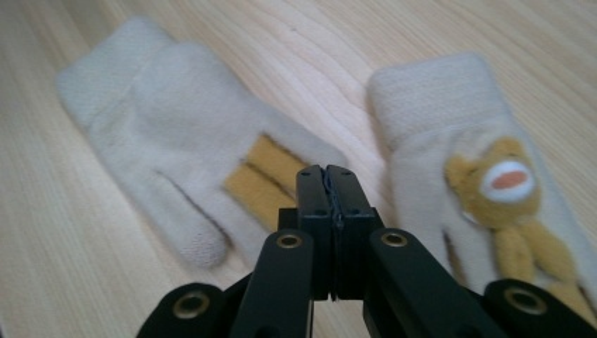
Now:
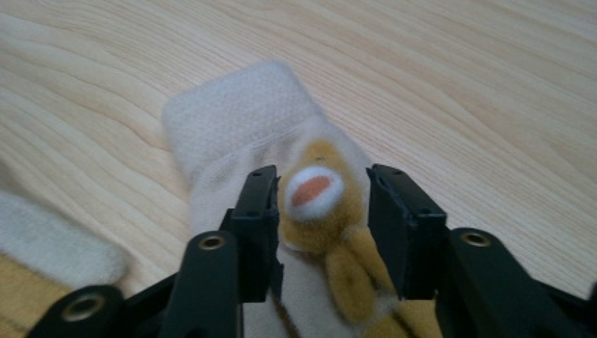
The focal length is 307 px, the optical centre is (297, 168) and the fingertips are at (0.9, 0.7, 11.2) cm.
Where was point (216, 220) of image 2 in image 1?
[416, 180]
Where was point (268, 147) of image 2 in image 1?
[463, 132]
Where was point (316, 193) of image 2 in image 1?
[514, 184]
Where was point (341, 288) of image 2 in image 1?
[511, 258]
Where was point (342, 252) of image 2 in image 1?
[514, 233]
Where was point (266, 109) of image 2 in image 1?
[467, 99]
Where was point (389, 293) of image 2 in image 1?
[548, 275]
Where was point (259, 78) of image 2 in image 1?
[463, 69]
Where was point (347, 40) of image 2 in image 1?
[539, 42]
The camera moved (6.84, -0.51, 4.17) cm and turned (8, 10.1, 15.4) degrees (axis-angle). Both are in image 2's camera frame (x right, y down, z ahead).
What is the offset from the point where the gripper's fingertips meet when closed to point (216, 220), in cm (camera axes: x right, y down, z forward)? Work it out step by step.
In image 1: (416, 180)
Lens distortion: small
With the camera's turn undone = (416, 180) rotated by (-8, -10.1, -15.4) degrees = (363, 197)
Disparity in x = 363 − 216 = 147 px
Pixels from centre = 363 − 297 = 66 px
Depth = (focal length × move right − pixels from centre × move ahead) / disparity = (307 × 6.84 − 66 × 4.17) / 147 = (2099.88 − 275.22) / 147 = 1824.66 / 147 = 12.4 cm
Right of the camera = (x − centre x) × depth / focal length = (216 − 297) × 12.4 / 307 = -3.3 cm
Down from the camera = (y − centre y) × depth / focal length = (220 − 168) × 12.4 / 307 = 2.1 cm
From the fingertips = (right, down, depth) − fingertips = (-3.3, 2.1, 12.4) − (0.9, 0.7, 11.2) = (-4.2, 1.4, 1.2) cm
Between the fingers? maybe
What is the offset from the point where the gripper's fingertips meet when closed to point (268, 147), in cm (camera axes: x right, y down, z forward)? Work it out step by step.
In image 1: (463, 132)
Lens distortion: small
With the camera's turn undone = (463, 132) rotated by (-8, -10.1, -15.4) degrees = (389, 143)
Disparity in x = 389 − 268 = 121 px
Pixels from centre = 389 − 297 = 92 px
Depth = (focal length × move right − pixels from centre × move ahead) / disparity = (307 × 6.84 − 92 × 4.17) / 121 = (2099.88 − 383.64) / 121 = 1716.24 / 121 = 14.2 cm
Right of the camera = (x − centre x) × depth / focal length = (268 − 297) × 14.2 / 307 = -1.3 cm
Down from the camera = (y − centre y) × depth / focal length = (147 − 168) × 14.2 / 307 = -1.0 cm
From the fingertips = (right, down, depth) − fingertips = (-1.3, -1.0, 14.2) − (0.9, 0.7, 11.2) = (-2.2, -1.7, 3.0) cm
Between the fingers? no
